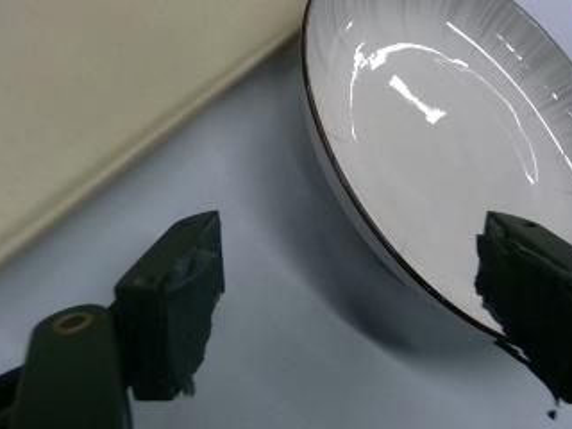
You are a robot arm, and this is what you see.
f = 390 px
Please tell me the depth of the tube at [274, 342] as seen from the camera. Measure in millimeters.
tube not found
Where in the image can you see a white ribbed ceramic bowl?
[478, 161]
